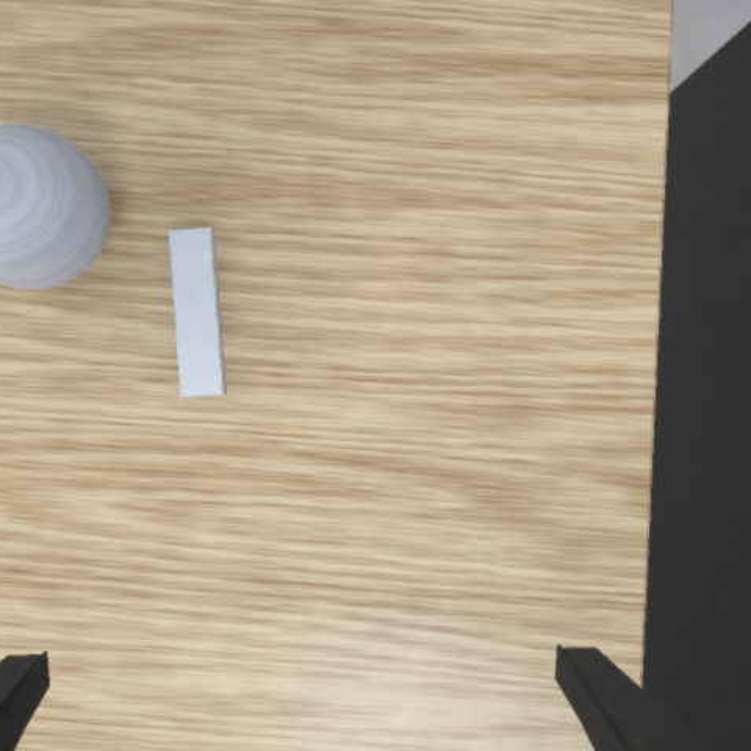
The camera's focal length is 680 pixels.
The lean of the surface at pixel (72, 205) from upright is 37 deg.
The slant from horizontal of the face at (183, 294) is 1 deg.
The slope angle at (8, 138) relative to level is 37 deg.
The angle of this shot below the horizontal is 84 deg.
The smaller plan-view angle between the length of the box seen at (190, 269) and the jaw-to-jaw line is 86 deg.
